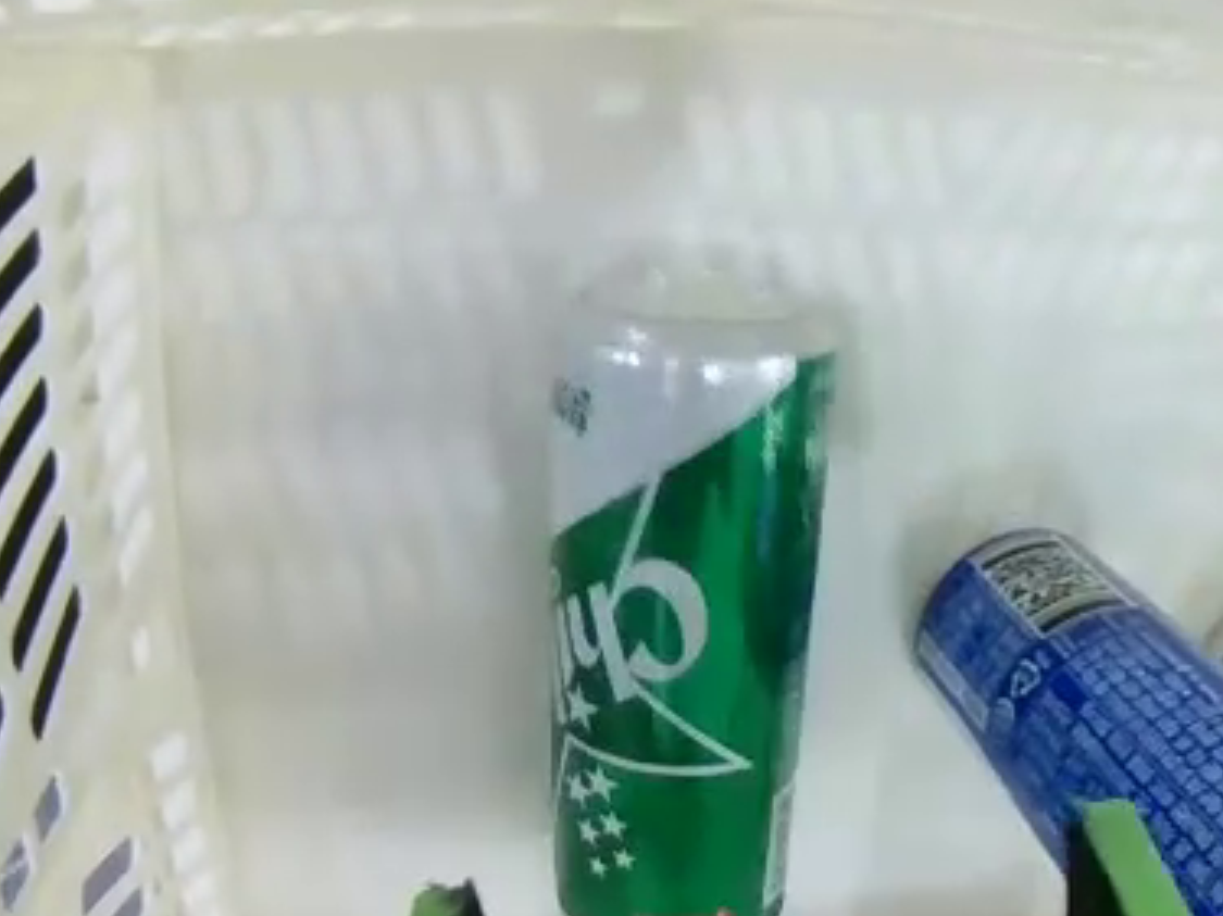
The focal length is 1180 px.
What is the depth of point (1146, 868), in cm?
13.2
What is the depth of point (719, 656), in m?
0.22
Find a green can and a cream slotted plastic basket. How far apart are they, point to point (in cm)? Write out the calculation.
Green can: at (696, 373), depth ≈ 20.2 cm
Cream slotted plastic basket: at (174, 151), depth ≈ 20.1 cm
Difference across the image ≈ 11.3 cm
Depth difference = 20.2 - 20.1 = 0.1 cm
Straight-line distance = √(difference across the image² + depth difference²) = √(11.3² + 0.1²) = 11.3 cm
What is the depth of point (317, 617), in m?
0.25
